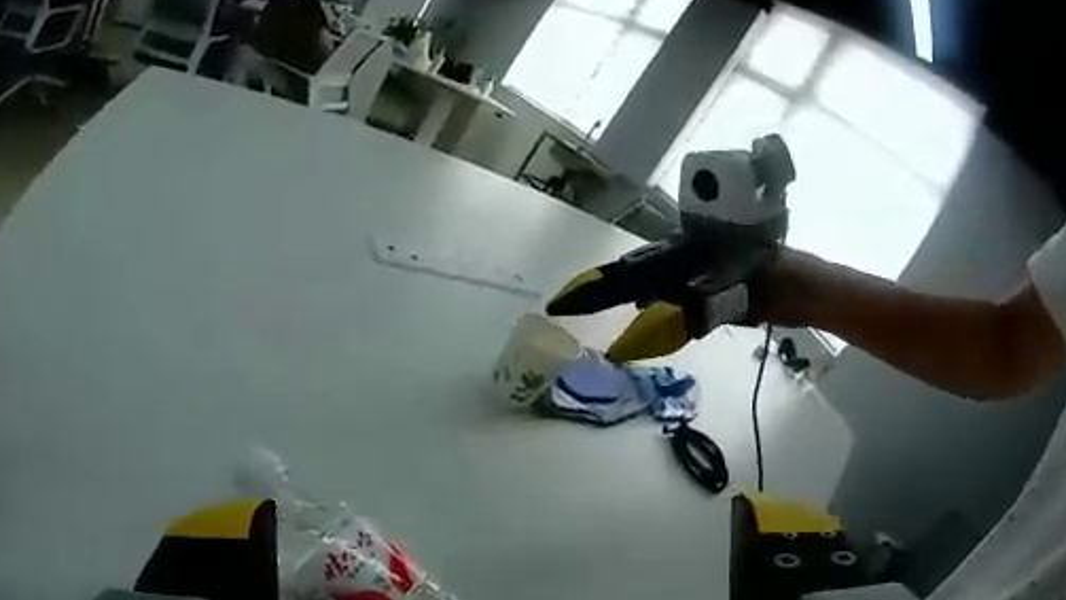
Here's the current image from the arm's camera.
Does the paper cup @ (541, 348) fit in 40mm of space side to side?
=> no
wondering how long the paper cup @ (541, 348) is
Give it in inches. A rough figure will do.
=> 4in
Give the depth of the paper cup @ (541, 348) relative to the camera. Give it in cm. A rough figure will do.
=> 41cm
